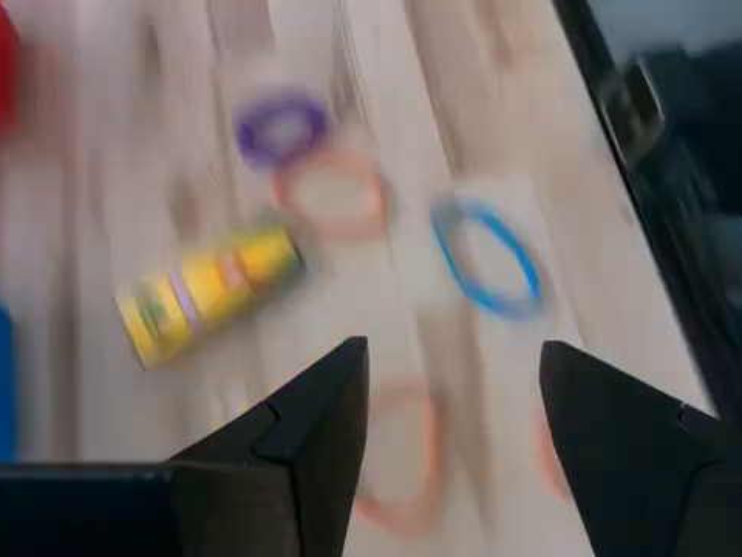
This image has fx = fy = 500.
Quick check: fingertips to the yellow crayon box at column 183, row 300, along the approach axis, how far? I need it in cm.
14.5cm
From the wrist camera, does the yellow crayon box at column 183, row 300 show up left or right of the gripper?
left
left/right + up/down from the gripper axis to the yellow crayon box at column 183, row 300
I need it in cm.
12.9cm to the left, 4.3cm down
